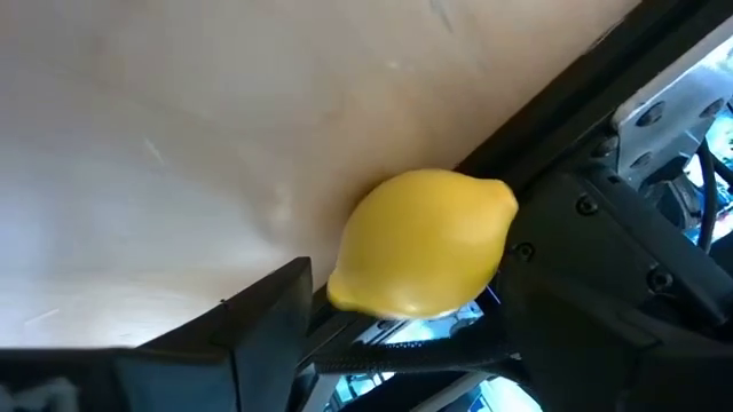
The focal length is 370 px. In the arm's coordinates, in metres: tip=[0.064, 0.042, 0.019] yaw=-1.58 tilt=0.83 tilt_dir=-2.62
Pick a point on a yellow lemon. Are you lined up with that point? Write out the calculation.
Yellow lemon: at (424, 243)
Where the gripper would land if lowered straight down: (404, 270)
Error right in the image ~ 0.007 m
Error up in the image ~ 0.007 m
Image right, in the arm's axes = (cos(yaw), sin(yaw)) = (cos(-1.58), sin(-1.58)) = (-0.009, -1.000)
Image up, in the arm's axes = (-sin(yaw), cos(yaw)) = (1.000, -0.009)
Move = error right * image right + error up * image up = 0.007 * (-0.009, -1.000) + 0.007 * (1.000, -0.009) = (0.007, -0.007) m
Goal = tip + move = (0.064, 0.042) + (0.007, -0.007) = (0.071, 0.035) m
Length of the move = sqrt(0.007**2 + (-0.007)**2) = 0.010 m
Lined up (within 0.02 m)? 0.010 < 0.02, so yes
